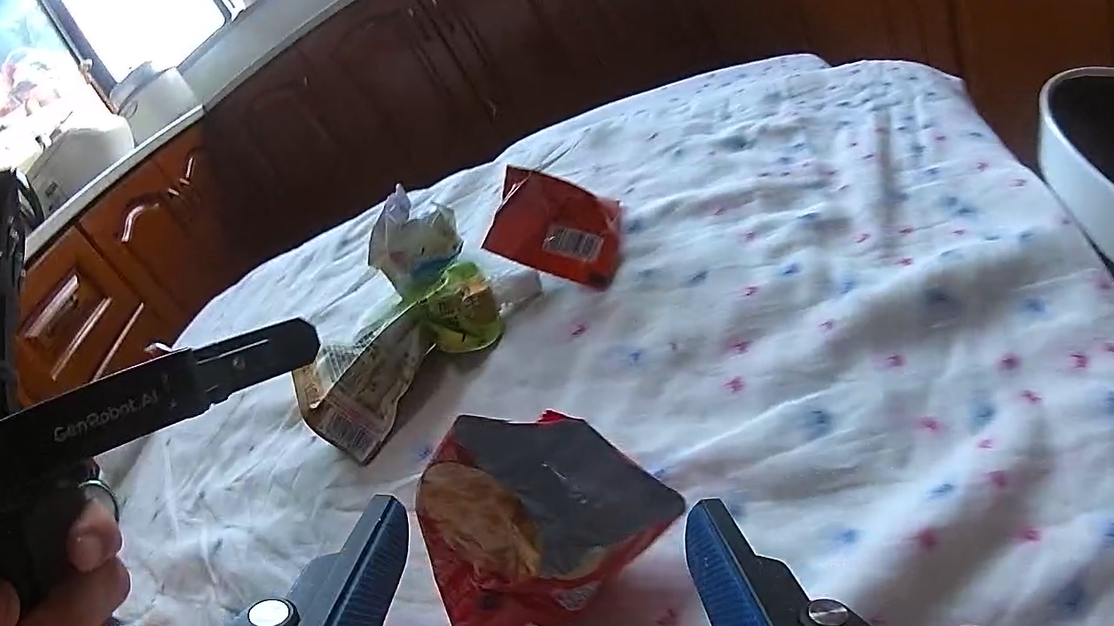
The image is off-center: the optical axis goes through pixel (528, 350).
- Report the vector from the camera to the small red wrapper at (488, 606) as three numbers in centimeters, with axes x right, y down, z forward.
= (-1.5, 6.7, 14.0)
